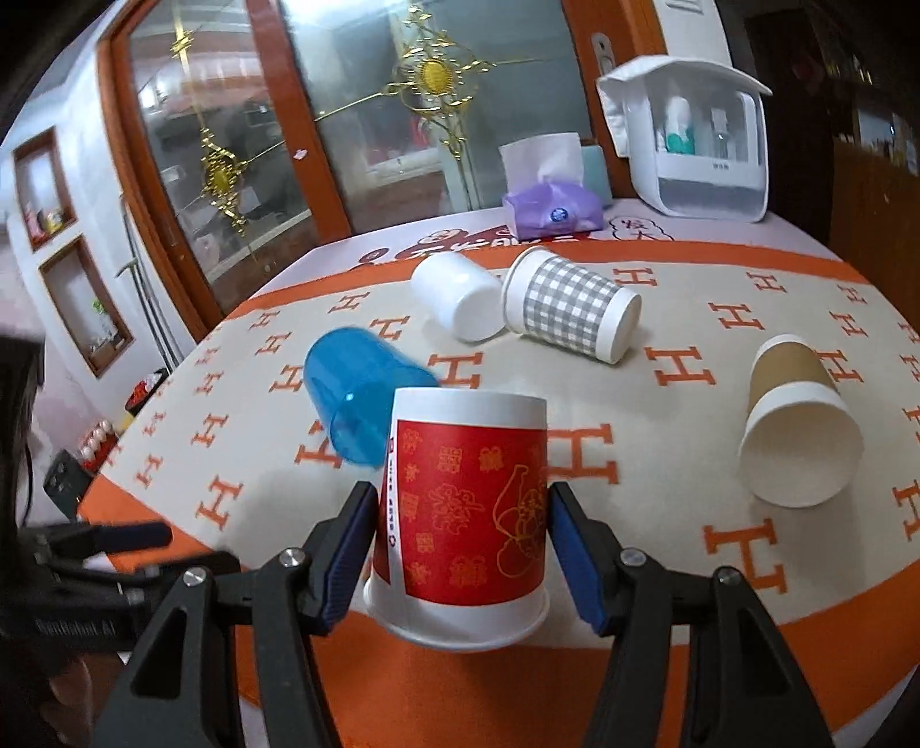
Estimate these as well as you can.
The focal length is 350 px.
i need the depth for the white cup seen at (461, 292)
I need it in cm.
25.7

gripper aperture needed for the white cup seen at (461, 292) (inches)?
2.2

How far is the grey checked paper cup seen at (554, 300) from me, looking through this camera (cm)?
21.8

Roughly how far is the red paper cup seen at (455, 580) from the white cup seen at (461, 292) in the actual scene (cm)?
21.2

